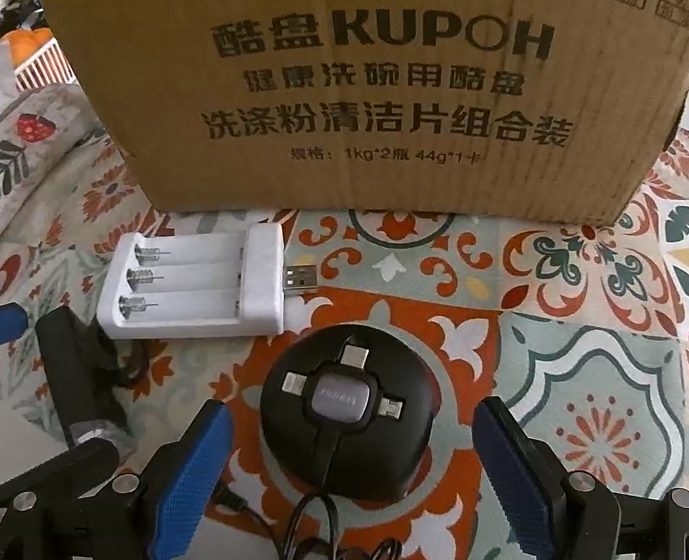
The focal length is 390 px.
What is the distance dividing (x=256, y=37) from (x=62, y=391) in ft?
0.467

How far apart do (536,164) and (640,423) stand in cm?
10.9

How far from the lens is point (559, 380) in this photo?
4.92 inches

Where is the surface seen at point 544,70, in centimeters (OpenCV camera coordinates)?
(6.0, -6.4, 9.3)

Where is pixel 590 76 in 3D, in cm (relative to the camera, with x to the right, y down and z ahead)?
(7.5, -6.4, 8.9)

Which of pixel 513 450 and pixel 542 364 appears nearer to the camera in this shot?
pixel 513 450

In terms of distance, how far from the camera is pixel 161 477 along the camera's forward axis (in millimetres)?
72

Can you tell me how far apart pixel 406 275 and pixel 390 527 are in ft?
0.314

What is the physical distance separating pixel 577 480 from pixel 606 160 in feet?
0.369

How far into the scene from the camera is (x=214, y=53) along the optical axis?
105 mm

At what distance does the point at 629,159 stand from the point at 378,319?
11.8 cm

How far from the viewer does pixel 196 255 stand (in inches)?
6.11

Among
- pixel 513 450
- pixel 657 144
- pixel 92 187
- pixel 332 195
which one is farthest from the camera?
pixel 92 187

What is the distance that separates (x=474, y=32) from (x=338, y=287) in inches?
4.21

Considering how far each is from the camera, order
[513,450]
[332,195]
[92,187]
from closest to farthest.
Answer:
[513,450]
[332,195]
[92,187]

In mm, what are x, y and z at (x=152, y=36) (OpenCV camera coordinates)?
(-63, -81, 97)

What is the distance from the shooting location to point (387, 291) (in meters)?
0.152

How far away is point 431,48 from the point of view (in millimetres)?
97

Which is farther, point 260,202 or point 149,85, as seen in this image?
point 260,202

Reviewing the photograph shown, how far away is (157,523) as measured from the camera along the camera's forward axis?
0.060 metres

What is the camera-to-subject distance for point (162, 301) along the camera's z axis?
141mm

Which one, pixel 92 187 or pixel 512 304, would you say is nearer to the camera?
pixel 512 304

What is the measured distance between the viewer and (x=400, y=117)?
0.121m
